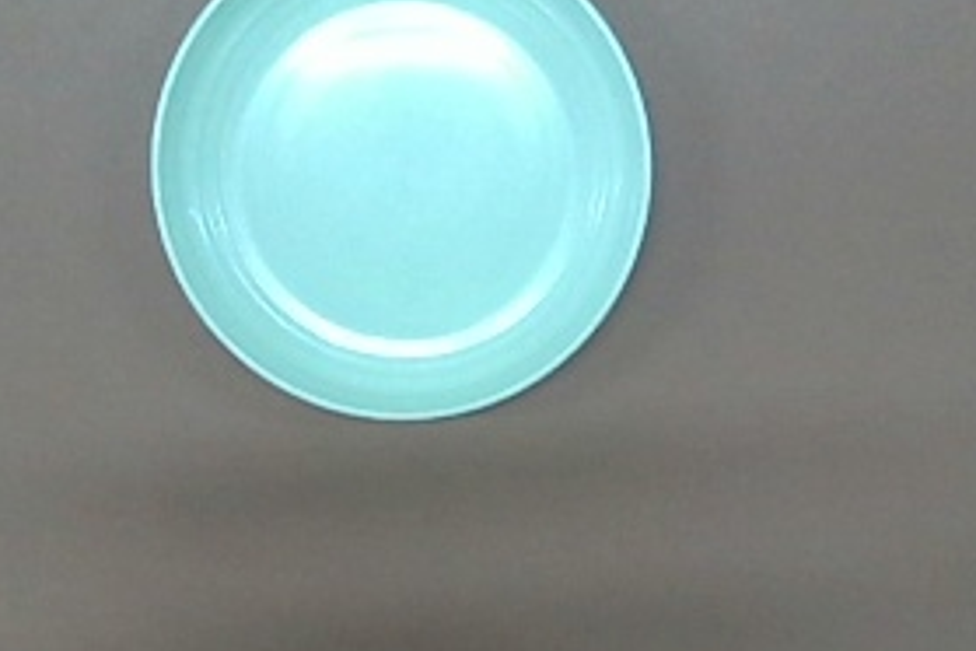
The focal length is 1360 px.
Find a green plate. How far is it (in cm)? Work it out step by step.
Pixel: (397, 134)
Endpoints: (155, 168), (648, 168)
Span in pixels = 648 - 155 = 493 px
Real span: about 19.5 cm
Depth = focal length * real span / span in pixels = 1360 * 19.5 / 493 = 53.8 cm
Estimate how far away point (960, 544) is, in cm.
58.5
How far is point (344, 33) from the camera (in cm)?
54.4
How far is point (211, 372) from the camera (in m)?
0.575
